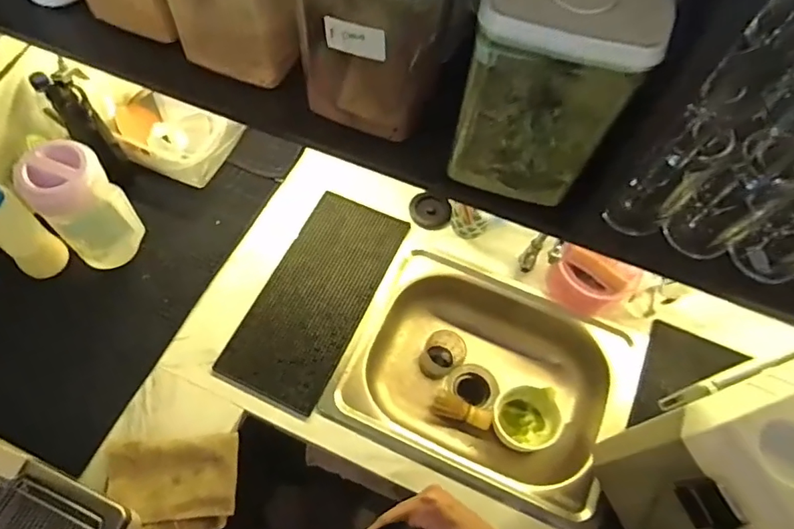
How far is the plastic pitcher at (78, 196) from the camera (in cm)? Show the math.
Endpoints: (26, 150), (134, 258)
Actual size ~ 27.3 cm
Size in the image = sqrt((134 - 26)**2 + (258 - 150)**2) = 153 px
Focal length ~ 500 px
Distance from the camera = focal length * actual size / size in the image = 500 * 27.3 / 153 = 89.2 cm
